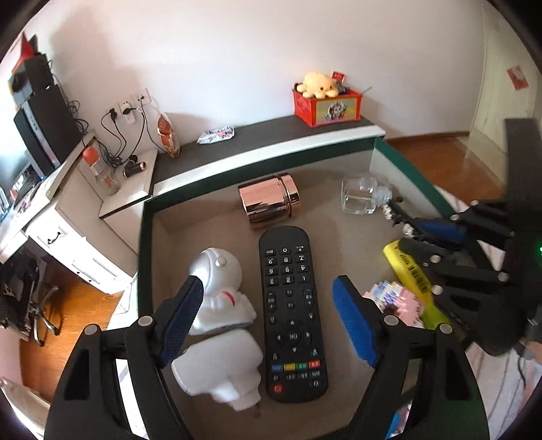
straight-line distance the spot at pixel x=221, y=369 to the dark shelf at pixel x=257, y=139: 96 cm
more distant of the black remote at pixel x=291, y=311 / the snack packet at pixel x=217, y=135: the snack packet
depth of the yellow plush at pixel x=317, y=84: 80 cm
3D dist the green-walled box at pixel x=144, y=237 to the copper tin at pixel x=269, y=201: 12 cm
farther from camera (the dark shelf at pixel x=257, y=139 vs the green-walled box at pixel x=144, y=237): the dark shelf
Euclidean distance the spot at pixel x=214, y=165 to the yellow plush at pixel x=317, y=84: 61 cm
